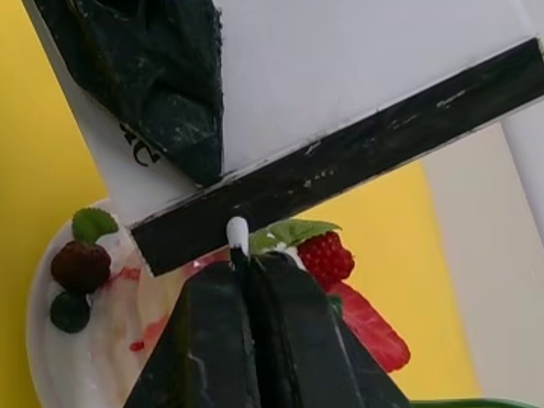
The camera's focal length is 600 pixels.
**Question:** please estimate depth for the white matchbox seen at (x=314, y=23)
**Answer:** 11.1 centimeters

**Question:** Please report the distance between the lens and the surface at (x=290, y=120).
**Answer:** 11.1 centimeters

**Question:** please estimate depth for the white-tipped match seen at (x=237, y=231)
**Answer:** 10.8 centimeters

**Question:** Estimate the camera's range to the surface at (x=173, y=363).
**Answer:** 7.0 centimeters

**Question:** How much distance separates the camera from the surface at (x=265, y=208)?
**Answer:** 11.3 centimeters

**Question:** Of the surface at (x=199, y=296) and the surface at (x=123, y=62), which has the smaller depth?
**Answer:** the surface at (x=199, y=296)

**Question:** Camera-to-surface at (x=161, y=399) range?
**Answer:** 6.5 centimeters

**Question:** Let me know the depth of the surface at (x=400, y=349).
**Answer:** 19.9 centimeters

